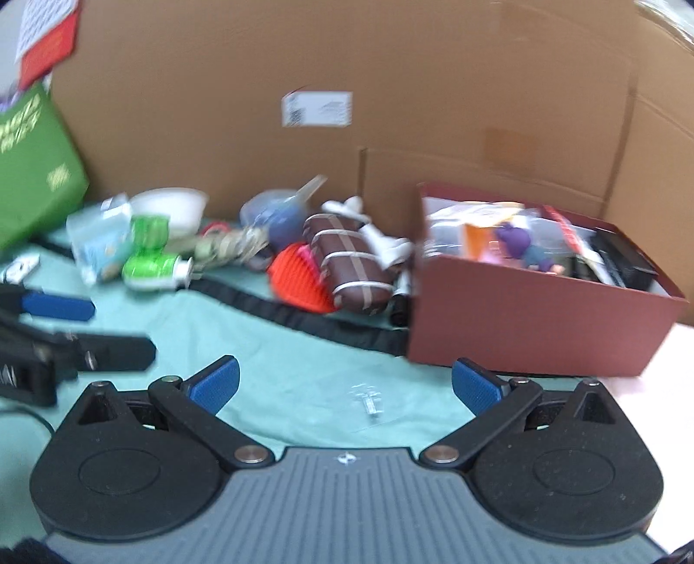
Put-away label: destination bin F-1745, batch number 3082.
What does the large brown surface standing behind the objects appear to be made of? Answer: Cardboard
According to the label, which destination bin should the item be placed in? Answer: Bin F-1745
Which one's further back, the dark red box at pixel [533, 329] or point [331, 126]? Answer: Point [331, 126], it's more distant.
please estimate depth for the white bowl at pixel [173, 206]
(in mm) A rough figure will do. Answer: Somewhere near 336 millimeters.
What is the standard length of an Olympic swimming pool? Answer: 50 metres
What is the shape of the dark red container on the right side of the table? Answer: The container is rectangular.
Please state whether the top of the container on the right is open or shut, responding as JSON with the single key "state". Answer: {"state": "open"}
